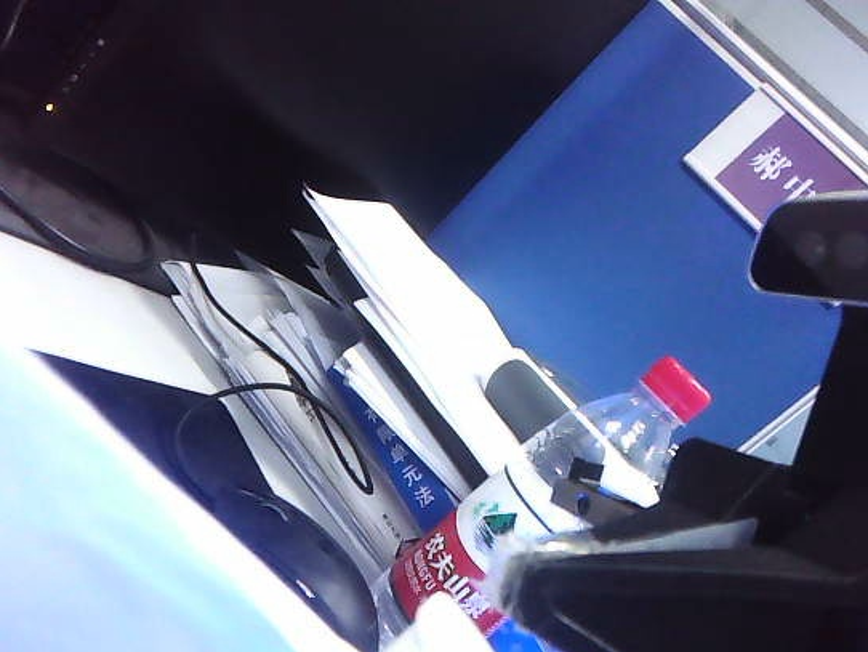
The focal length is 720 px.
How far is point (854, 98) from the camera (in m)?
0.64
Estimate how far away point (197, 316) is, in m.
0.51
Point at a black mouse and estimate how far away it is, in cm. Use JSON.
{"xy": [271, 527], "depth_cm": 35.3}
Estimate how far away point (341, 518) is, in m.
0.47
